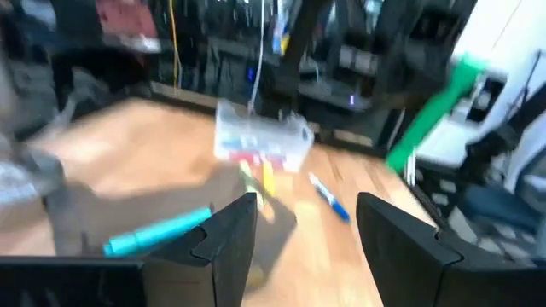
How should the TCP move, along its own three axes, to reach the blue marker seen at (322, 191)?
right: 3 inches / down: 7 inches / forward: 14 inches
